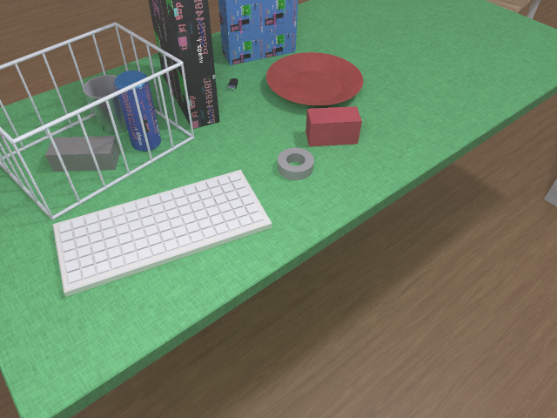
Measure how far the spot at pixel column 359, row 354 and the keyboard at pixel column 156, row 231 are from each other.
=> Roughly 77.1 cm in a straight line.
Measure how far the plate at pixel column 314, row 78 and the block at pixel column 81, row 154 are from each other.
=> Roughly 49.6 cm in a straight line.
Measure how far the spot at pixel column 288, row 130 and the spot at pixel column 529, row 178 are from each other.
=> Roughly 123.6 cm in a straight line.
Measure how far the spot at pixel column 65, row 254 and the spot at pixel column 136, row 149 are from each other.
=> Roughly 24.6 cm in a straight line.
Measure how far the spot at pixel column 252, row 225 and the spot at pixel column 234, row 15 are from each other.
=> Roughly 49.3 cm in a straight line.
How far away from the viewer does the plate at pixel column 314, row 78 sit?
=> Maybe 98.2 cm.
